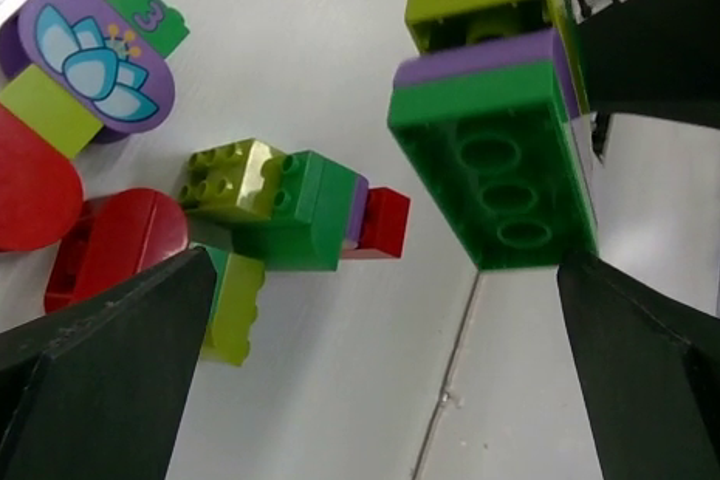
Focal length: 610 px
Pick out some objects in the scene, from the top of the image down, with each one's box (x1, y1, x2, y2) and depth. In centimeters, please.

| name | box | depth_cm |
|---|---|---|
| green toy block | [389, 60, 596, 271] | 11.9 |
| green toy block | [178, 139, 286, 225] | 25.7 |
| green toy block | [232, 152, 358, 271] | 26.2 |
| red toy block | [43, 187, 189, 313] | 23.1 |
| red toy block | [342, 187, 410, 260] | 29.5 |
| yellow-green toy block | [203, 254, 265, 365] | 26.5 |

